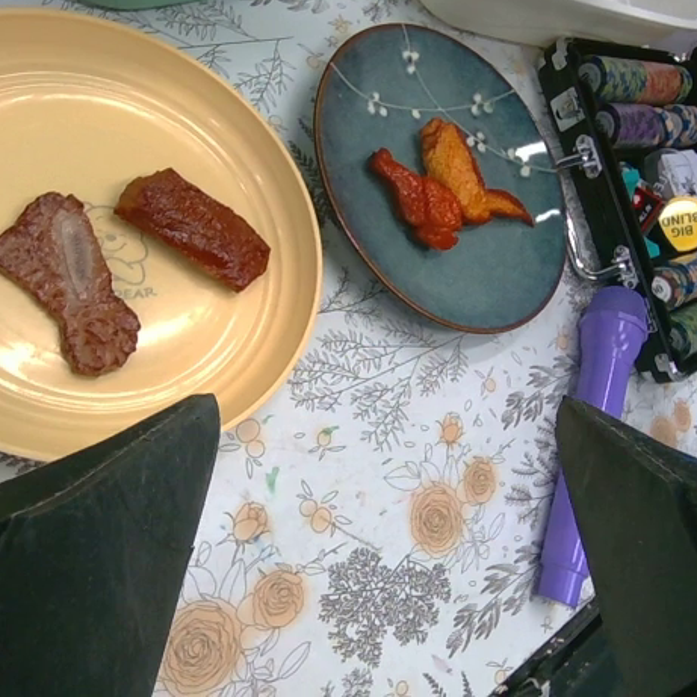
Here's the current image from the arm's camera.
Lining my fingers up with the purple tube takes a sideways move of 6 in right.
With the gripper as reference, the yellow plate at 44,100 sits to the left.
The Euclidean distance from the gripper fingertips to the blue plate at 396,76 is 12 in.
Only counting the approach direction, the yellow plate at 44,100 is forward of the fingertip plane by 7 in.
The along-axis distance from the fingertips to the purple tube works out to 8 in.
